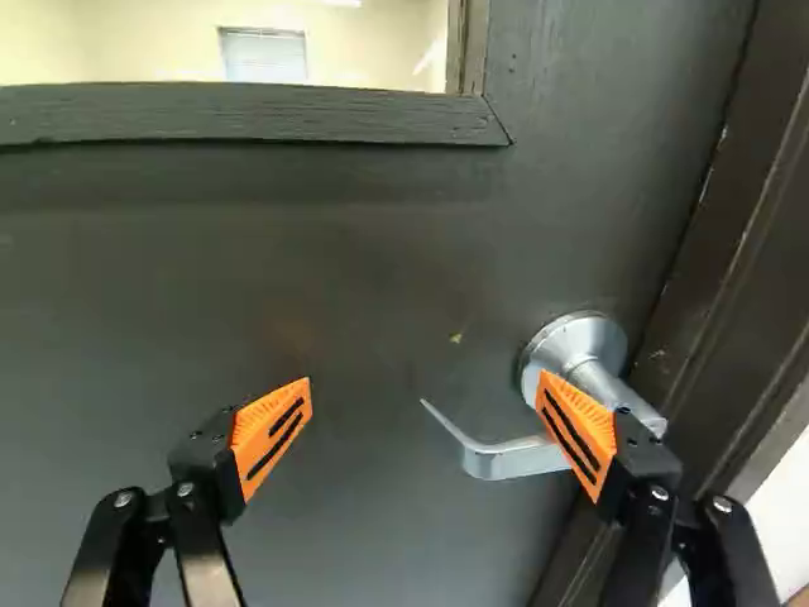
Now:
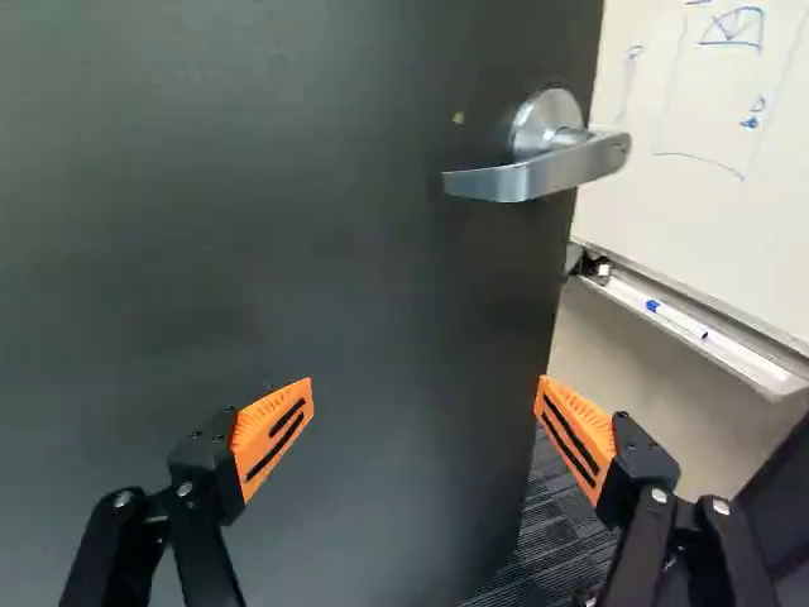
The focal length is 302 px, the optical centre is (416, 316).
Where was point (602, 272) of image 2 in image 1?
hidden
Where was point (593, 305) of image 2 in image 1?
hidden
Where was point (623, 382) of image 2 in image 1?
hidden
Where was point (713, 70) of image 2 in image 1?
hidden
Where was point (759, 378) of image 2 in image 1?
hidden
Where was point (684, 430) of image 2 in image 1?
hidden
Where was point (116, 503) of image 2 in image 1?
on the gripper
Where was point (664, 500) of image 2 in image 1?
on the gripper
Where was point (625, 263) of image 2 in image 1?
hidden
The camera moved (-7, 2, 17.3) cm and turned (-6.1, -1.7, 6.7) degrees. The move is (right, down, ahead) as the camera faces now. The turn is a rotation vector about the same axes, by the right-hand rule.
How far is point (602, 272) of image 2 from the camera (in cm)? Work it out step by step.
Match in image 1: hidden, so can't triangulate
Estimated depth ≈ 70.7 cm
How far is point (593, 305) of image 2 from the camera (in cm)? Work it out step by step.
Match in image 1: hidden, so can't triangulate
Estimated depth ≈ 96.2 cm
